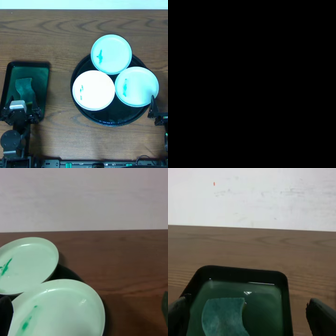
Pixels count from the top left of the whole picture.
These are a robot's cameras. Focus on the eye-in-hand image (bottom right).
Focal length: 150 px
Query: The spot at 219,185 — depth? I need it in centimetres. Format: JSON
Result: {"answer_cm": 54.1}
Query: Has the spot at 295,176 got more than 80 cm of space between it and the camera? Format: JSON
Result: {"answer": false}
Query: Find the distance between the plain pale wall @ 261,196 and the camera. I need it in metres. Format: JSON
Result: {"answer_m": 0.549}
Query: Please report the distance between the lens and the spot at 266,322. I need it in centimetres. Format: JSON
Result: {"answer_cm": 25.9}
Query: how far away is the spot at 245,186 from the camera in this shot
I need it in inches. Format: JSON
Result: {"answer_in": 21.1}
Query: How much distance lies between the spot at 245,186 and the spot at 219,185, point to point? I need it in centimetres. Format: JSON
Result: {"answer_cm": 9.6}
